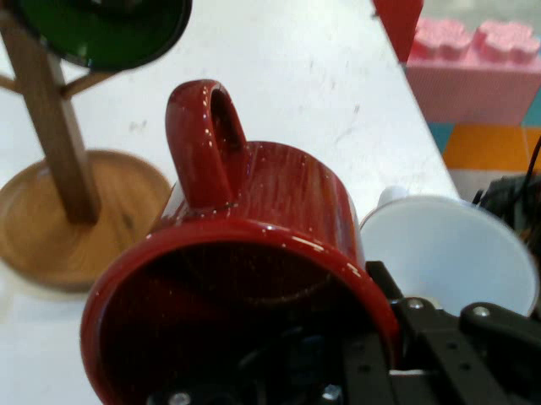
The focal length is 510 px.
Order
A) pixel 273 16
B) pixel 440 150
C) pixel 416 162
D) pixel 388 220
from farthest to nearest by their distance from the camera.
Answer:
pixel 440 150 > pixel 273 16 > pixel 416 162 > pixel 388 220

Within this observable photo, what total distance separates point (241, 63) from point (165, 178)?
218 mm

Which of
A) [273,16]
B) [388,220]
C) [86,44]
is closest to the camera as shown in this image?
[86,44]

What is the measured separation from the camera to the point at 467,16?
1.918 meters

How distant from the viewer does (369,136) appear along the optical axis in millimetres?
533

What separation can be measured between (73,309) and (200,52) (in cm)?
36.7

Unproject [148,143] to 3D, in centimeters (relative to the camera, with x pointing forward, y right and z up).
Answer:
(51.2, -12.2, 5.8)

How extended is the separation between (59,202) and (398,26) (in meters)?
0.806

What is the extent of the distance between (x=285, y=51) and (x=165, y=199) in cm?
28.7

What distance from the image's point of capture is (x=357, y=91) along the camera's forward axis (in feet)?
1.925

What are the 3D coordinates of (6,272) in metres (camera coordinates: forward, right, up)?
(0.401, -0.205, -0.055)

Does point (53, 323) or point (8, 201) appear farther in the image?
point (8, 201)

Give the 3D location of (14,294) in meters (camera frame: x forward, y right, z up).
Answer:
(0.387, -0.192, -0.070)

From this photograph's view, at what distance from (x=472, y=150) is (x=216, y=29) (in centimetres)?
82.0

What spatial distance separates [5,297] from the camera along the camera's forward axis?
0.385m

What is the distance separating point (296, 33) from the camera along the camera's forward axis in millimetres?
671

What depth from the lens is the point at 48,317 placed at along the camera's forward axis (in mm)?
375

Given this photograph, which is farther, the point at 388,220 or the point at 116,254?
the point at 116,254

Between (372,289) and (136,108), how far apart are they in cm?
47.1

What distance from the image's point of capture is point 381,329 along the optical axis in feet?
0.421

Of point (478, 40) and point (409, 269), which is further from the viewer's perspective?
point (478, 40)

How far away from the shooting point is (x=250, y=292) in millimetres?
201

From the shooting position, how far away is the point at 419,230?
0.342 meters
